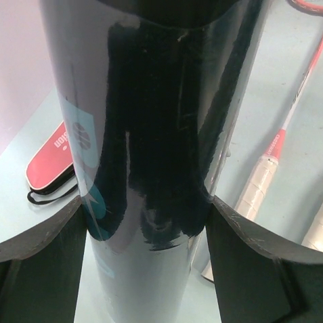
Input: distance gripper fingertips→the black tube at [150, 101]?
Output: 8.6 centimetres.
